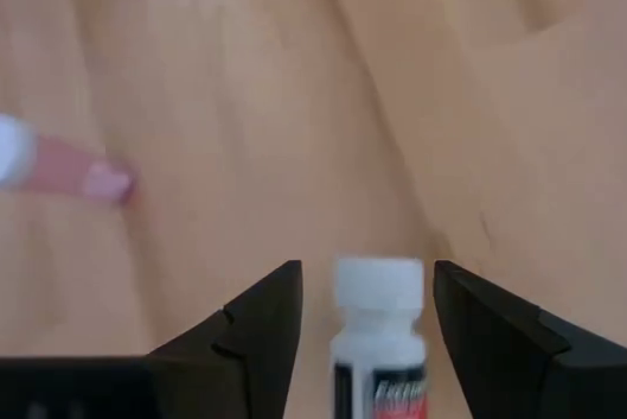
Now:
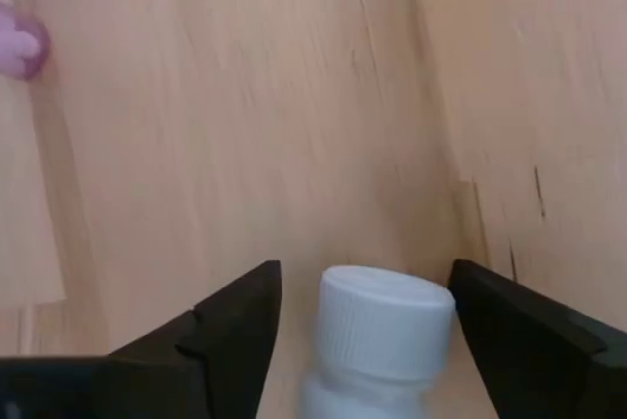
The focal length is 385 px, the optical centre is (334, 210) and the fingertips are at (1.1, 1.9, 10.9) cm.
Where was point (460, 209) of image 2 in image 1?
[436, 250]
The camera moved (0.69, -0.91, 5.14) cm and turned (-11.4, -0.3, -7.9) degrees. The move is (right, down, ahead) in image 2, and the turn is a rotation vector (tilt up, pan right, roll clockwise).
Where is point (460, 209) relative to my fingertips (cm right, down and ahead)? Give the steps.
In image 1: (436, 250)
Lens distortion: small
With the camera's turn undone = (436, 250) rotated by (11.4, 0.3, 7.9) degrees = (437, 187)
Disparity in x = 437 - 460 = -23 px
Pixels from centre = 437 - 334 = 103 px
Depth = (focal length · move right - pixels from centre · move ahead) / disparity = (385 · 0.69 - 103 · 5.14) / (-23) = (265.65 - 529.42) / (-23) = -263.77 / (-23) = 11.5 cm
Right of the camera = (x - centre x) · depth / focal length = (460 - 334) · 11.5 / 385 = 3.8 cm
Down from the camera = (y - centre y) · depth / focal length = (209 - 210) · 11.5 / 385 = 0.0 cm
From the fingertips = (right, down, depth) - fingertips = (3.8, 0.0, 11.5) - (1.1, 1.9, 10.9) = (2.7, -1.9, 0.6) cm
Between the fingers? maybe
